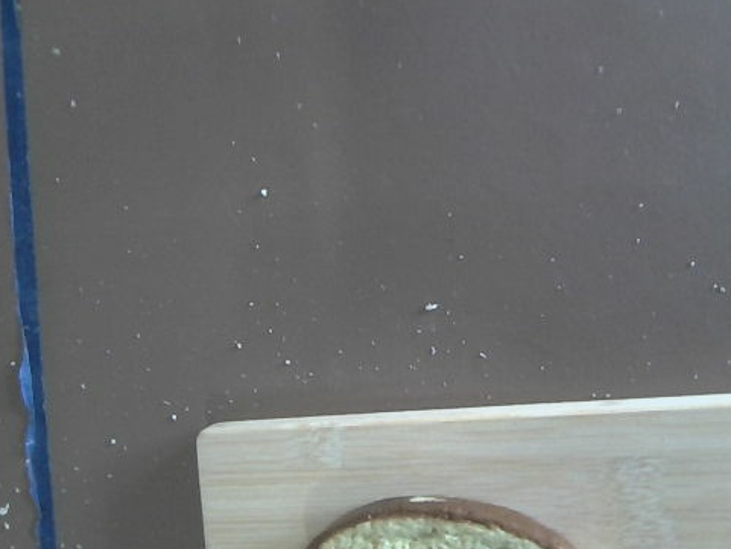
Find the distance between the spot at (626, 120) and the camera. Roughly is fine.
approx. 26 centimetres
The spot at (181, 443) closer than 60 centimetres to the lens?
yep
closer one? the spot at (237, 529) / the spot at (725, 508)
the spot at (725, 508)
How far away from the viewer does the spot at (14, 271) sit? Roughly is fine.
approx. 31 centimetres
Less than 10 centimetres from the camera: is that where the spot at (88, 114) is?
nope
